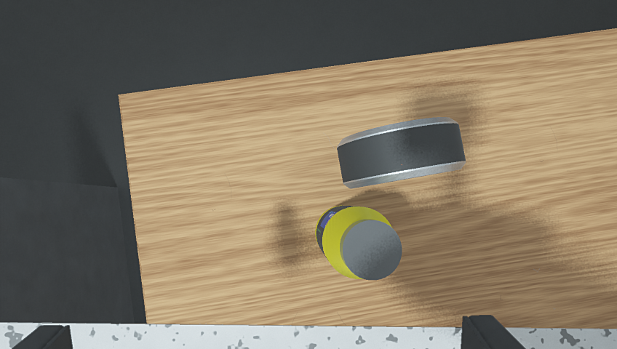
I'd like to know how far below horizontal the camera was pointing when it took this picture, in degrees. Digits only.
86
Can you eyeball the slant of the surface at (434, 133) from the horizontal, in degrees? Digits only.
19
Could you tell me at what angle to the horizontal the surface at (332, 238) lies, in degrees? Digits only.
72
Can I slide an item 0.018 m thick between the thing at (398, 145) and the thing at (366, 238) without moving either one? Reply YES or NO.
NO
